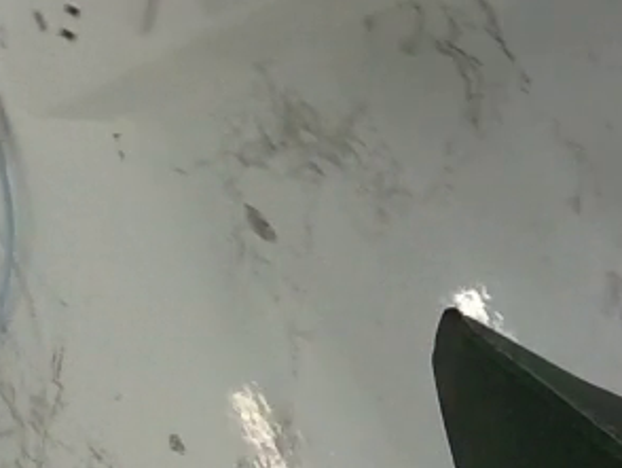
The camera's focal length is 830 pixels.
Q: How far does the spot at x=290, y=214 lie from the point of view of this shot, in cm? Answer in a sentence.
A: The spot at x=290, y=214 lies at roughly 22.4 cm from the camera.
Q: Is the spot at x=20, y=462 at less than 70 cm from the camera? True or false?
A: true
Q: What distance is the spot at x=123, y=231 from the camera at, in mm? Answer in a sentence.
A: The camera is separated from the spot at x=123, y=231 by 256 mm.
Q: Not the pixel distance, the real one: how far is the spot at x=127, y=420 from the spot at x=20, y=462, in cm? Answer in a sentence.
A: The straight-line distance between the spot at x=127, y=420 and the spot at x=20, y=462 is 6.5 cm.
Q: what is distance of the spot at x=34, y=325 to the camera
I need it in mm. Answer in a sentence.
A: The range from the camera to the spot at x=34, y=325 is 285 mm.
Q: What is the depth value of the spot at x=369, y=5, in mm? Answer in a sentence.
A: The distance from the camera to the spot at x=369, y=5 is 191 mm.
